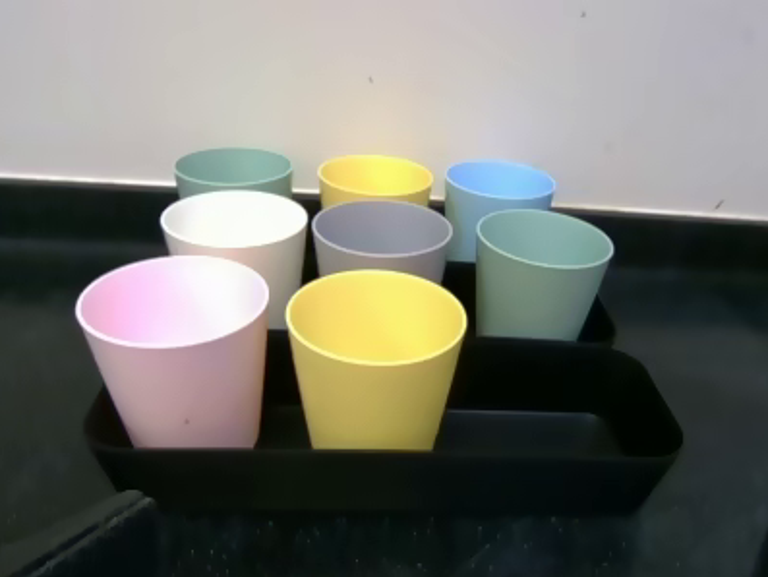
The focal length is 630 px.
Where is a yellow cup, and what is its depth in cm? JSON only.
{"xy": [376, 320], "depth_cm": 29.5}
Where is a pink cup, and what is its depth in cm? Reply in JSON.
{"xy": [171, 310], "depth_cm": 27.7}
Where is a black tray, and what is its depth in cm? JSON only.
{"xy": [561, 436], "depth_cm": 33.3}
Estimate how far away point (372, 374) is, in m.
0.237
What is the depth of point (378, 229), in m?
0.344
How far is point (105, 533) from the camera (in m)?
0.085
